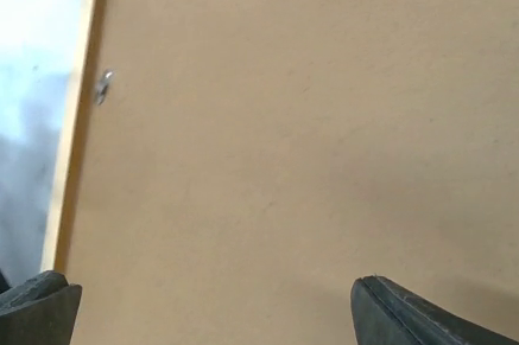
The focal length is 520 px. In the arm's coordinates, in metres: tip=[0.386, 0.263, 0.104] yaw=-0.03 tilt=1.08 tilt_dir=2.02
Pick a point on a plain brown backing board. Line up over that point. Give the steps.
Plain brown backing board: at (398, 108)
Where the gripper would land: (358, 266)
Gap right in the picture ≈ 0.019 m
Gap up in the picture ≈ 0.066 m
Picture right, in the arm's axes = (cos(yaw), sin(yaw)) = (cos(-0.03), sin(-0.03)) = (1.000, -0.030)
Picture up, in the arm's axes = (-sin(yaw), cos(yaw)) = (0.030, 1.000)
Move = gap right × picture right + gap up × picture up = 0.019 × (1.000, -0.030) + 0.066 × (0.030, 1.000) = (0.021, 0.065) m
Goal = tip + move = (0.386, 0.263) + (0.021, 0.065) = (0.407, 0.328) m
Length of the move = √(0.021² + 0.065²) = 0.068 m
Lined up before moving (within 0.02 m)? 0.068 ≥ 0.02, so no
